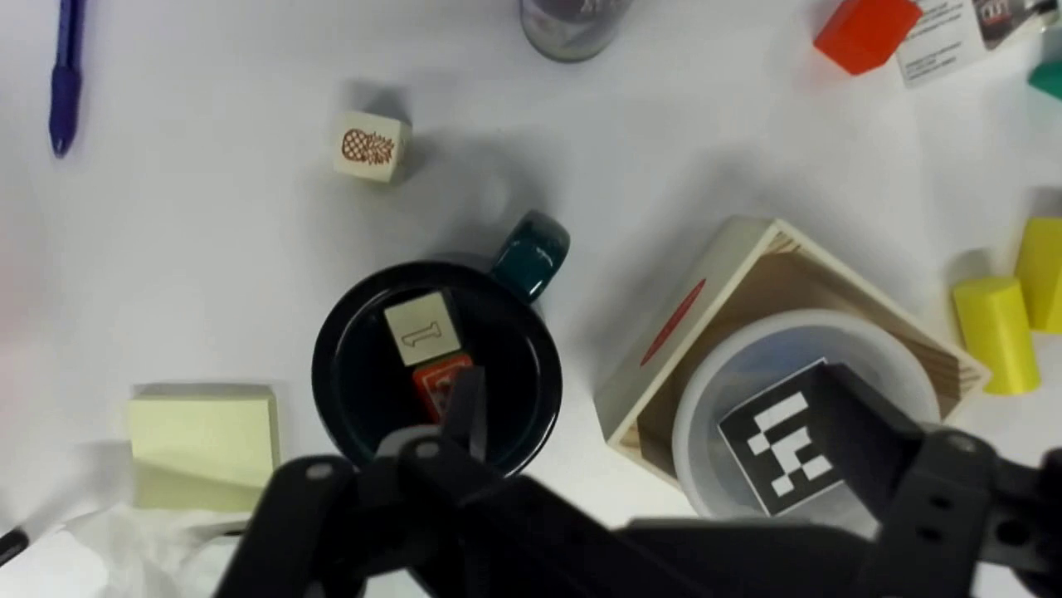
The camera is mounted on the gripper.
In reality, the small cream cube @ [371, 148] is 3 cm wide.
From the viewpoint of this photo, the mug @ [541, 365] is 26 cm away.
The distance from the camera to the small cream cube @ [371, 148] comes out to 29 cm.
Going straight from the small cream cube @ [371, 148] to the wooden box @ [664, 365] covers 17 cm.
